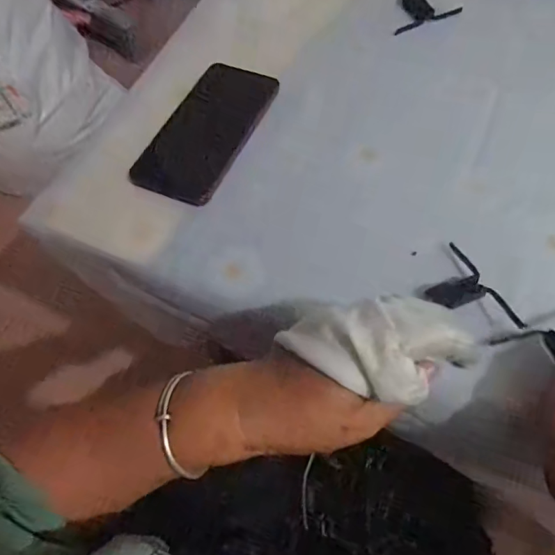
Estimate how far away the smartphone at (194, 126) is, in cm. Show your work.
Opposite edges: (244, 70), (163, 196)
Actual size across the line of sight ≈ 14.4 cm
Size in the image = √((244 - 163)² + (196 - 70)²) = 150 px
Focal length ≈ 470 px
Distance = focal length · actual size / size in the image = 470 · 14.4 / 150 = 45.1 cm
